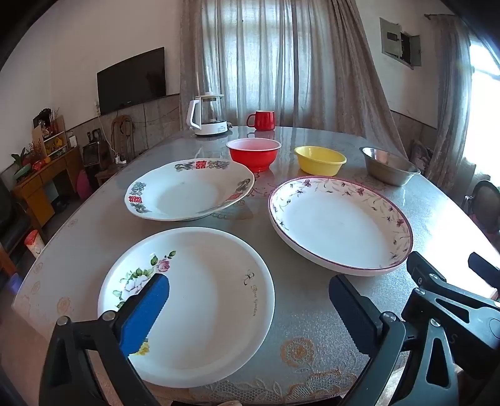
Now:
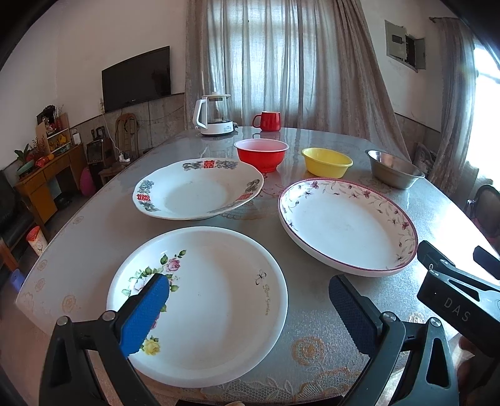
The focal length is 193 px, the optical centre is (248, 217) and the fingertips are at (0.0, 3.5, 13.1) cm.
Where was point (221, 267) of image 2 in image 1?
[210, 267]
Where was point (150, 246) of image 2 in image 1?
[140, 247]
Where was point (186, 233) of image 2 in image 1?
[176, 234]
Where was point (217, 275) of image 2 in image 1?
[206, 276]
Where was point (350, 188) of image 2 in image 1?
[343, 185]
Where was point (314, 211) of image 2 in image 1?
[306, 210]
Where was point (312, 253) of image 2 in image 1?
[302, 252]
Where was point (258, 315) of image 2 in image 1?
[246, 316]
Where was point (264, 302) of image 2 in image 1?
[252, 303]
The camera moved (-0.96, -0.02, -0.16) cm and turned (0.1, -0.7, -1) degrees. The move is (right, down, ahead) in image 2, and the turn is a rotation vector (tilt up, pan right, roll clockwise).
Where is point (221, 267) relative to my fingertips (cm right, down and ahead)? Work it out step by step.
In image 1: (210, 267)
Lens distortion: small
Without the rotation = (210, 267) rotated by (-0.1, 0.7, 1) degrees = (212, 267)
Parallax in x = 212 - 221 = -9 px, too small to triangulate
Depth by eye ≈ 18.1 cm
Right of the camera = (x - centre x) * depth / focal length = (221 - 248) * 18.1 / 193 = -2.5 cm
Down from the camera = (y - centre y) * depth / focal length = (267 - 217) * 18.1 / 193 = 4.7 cm
Offset = (right, down, depth) - fingertips = (-2.5, 4.7, 18.1) - (0.0, 3.5, 13.1) = (-2.5, 1.2, 5.0) cm
Is that point where the fingertips would close? no
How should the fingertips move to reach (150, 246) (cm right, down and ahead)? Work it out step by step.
In image 1: (140, 247)
Lens distortion: too large to triangulate
Depth by eye ≈ 17.5 cm
Right of the camera ≈ -9.9 cm
Down from the camera ≈ 2.9 cm
Offset = (right, down, depth) - fingertips = (-9.9, 2.9, 17.5) - (0.0, 3.5, 13.1) = (-9.9, -0.6, 4.4) cm
Is that point where the fingertips would close? no
